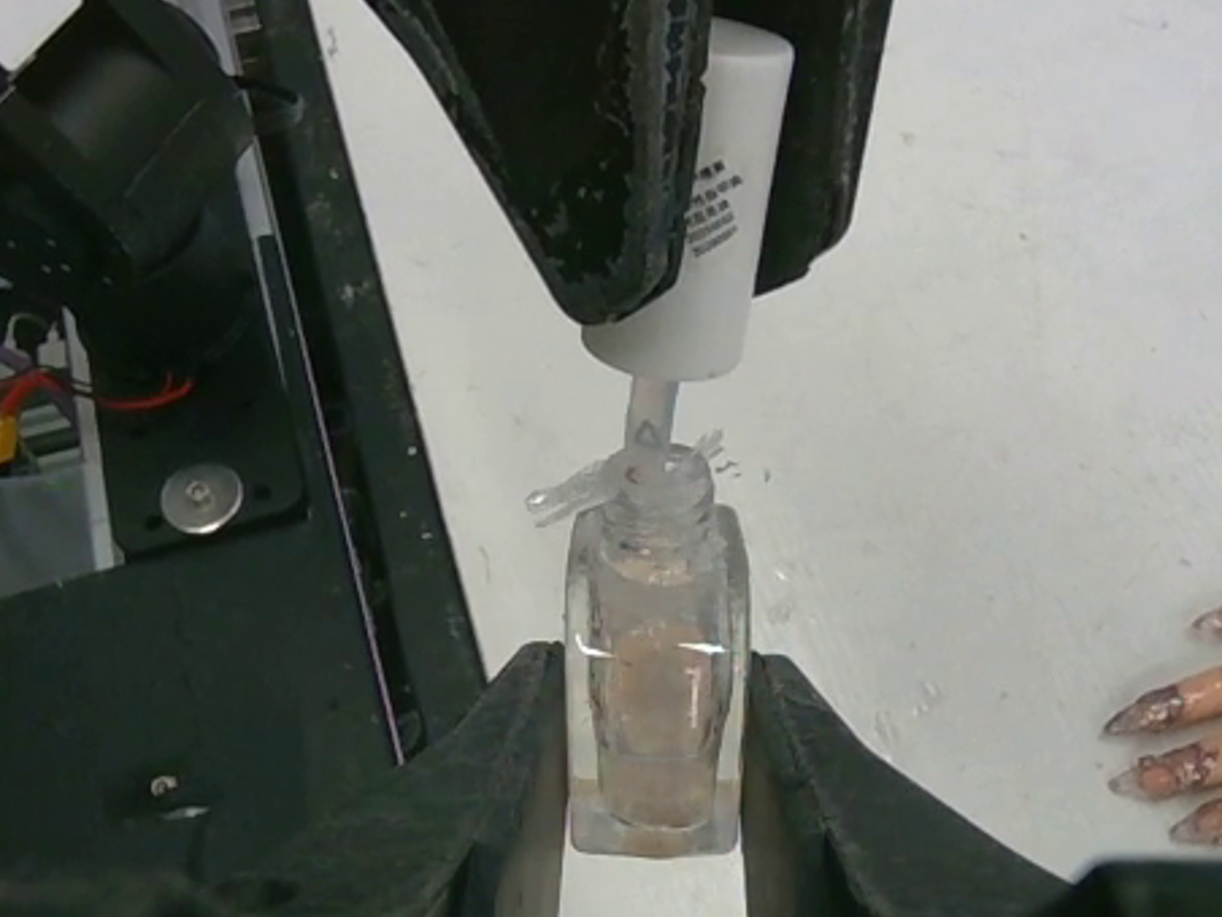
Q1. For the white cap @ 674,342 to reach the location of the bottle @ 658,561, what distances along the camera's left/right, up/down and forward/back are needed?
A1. 0cm to the left, then 2cm down, then 1cm forward

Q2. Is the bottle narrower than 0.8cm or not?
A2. No

